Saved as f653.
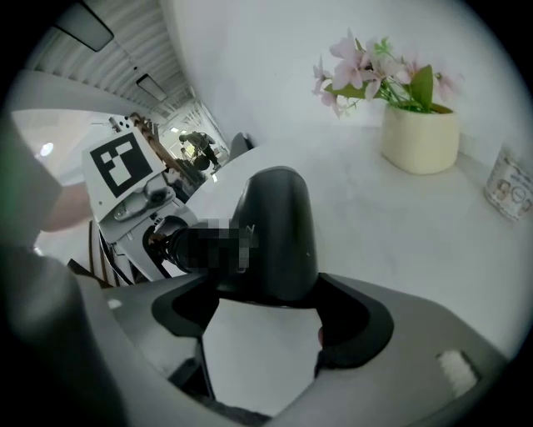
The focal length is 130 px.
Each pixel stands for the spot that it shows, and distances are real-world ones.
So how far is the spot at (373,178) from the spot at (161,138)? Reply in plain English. About 535.0 centimetres.
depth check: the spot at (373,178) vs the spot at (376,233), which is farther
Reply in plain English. The spot at (373,178) is the more distant one.
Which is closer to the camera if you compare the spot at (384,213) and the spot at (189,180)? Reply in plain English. The spot at (384,213).
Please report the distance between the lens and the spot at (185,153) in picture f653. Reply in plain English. I'd say 300.5 centimetres.
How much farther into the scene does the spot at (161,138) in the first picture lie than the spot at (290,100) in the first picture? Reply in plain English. Around 272.8 centimetres, I think.
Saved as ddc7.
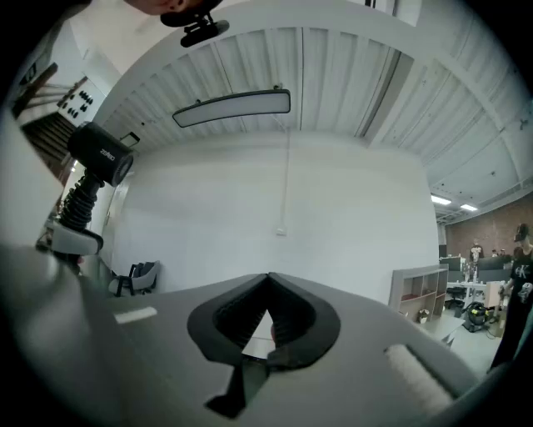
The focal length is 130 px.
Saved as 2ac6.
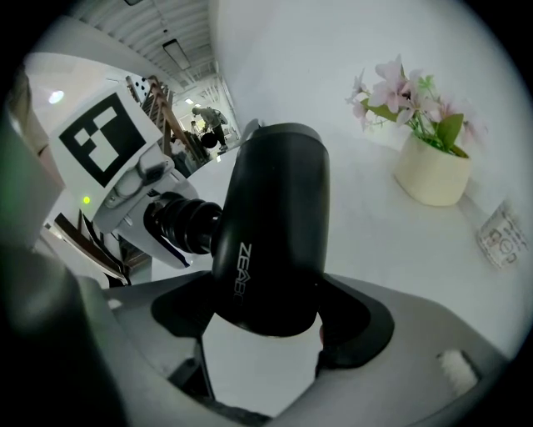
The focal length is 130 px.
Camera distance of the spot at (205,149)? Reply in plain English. I'd say 301.6 centimetres.
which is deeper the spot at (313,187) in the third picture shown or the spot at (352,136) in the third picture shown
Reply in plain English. The spot at (352,136) in the third picture shown is more distant.
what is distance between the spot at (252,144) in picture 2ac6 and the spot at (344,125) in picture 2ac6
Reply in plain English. Approximately 39.0 centimetres.
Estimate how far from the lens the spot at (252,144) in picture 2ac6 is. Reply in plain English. About 10.4 centimetres.
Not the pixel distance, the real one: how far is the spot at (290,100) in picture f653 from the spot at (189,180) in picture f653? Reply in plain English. Just about 236.5 centimetres.
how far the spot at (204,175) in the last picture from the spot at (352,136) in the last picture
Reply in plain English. About 47.3 centimetres apart.
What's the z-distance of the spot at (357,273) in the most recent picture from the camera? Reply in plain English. 10.4 centimetres or so.
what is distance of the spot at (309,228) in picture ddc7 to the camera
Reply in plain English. The camera is 105.5 centimetres from the spot at (309,228) in picture ddc7.
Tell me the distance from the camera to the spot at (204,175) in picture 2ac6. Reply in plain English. That's 38.2 centimetres.
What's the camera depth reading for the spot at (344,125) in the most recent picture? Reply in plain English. Its depth is about 31.4 centimetres.
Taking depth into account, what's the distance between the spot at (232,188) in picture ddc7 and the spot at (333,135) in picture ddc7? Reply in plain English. It comes to 136.2 centimetres.
